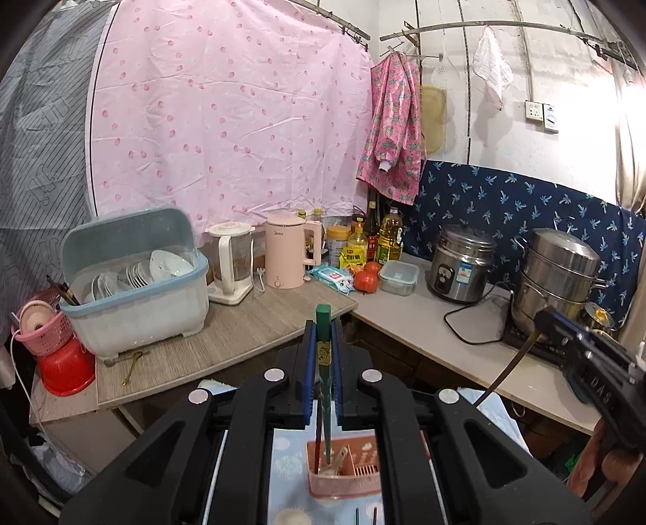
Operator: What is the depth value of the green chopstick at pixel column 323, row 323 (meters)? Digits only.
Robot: 0.122
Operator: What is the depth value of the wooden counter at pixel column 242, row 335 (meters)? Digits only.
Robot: 0.609
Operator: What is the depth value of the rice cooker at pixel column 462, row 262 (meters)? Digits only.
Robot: 0.782
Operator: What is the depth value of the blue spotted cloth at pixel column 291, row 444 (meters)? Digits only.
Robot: 0.385
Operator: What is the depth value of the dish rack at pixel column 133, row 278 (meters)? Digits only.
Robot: 0.525
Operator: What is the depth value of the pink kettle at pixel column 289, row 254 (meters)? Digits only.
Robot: 0.824
